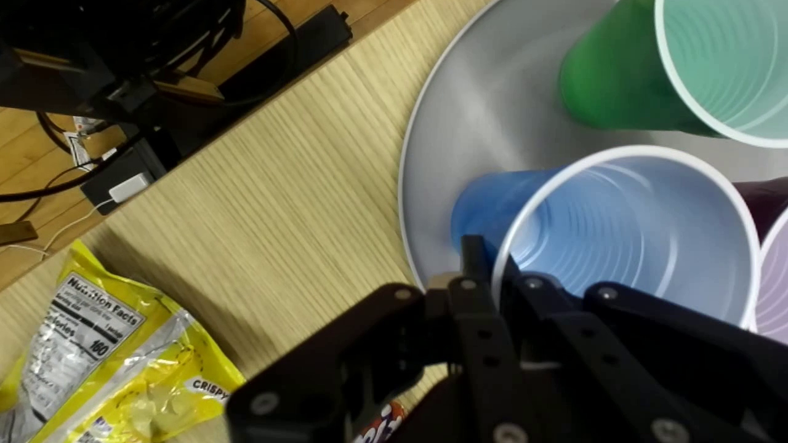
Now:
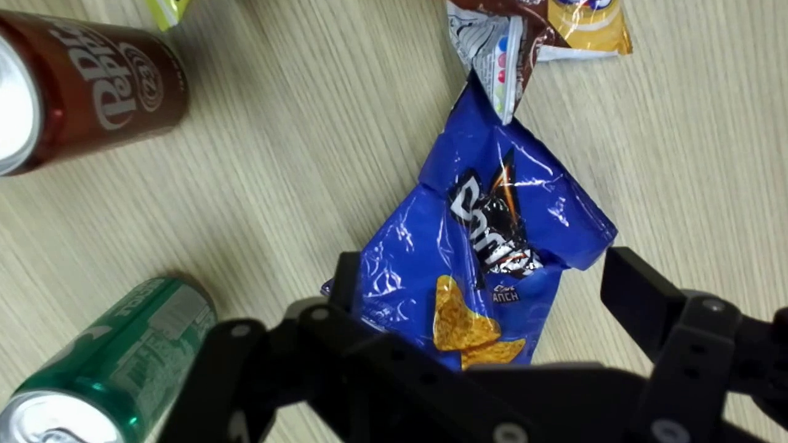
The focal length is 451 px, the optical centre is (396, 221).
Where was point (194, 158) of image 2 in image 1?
out of view
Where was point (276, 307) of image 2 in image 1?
out of view
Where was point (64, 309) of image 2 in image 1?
out of view
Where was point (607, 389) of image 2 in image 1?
on the gripper
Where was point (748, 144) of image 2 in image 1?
out of view
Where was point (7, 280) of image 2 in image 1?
out of view
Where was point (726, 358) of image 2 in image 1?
on the gripper
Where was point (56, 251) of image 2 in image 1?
out of view
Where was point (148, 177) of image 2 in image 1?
out of view
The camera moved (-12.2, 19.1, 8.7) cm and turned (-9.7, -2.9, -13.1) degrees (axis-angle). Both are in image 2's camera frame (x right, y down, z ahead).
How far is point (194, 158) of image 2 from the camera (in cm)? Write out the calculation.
Same point in image 1: out of view, so can't triangulate
Depth by eye: about 25.5 cm
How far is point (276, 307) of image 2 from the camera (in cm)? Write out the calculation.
Same point in image 1: out of view, so can't triangulate
Depth by eye: about 28.1 cm
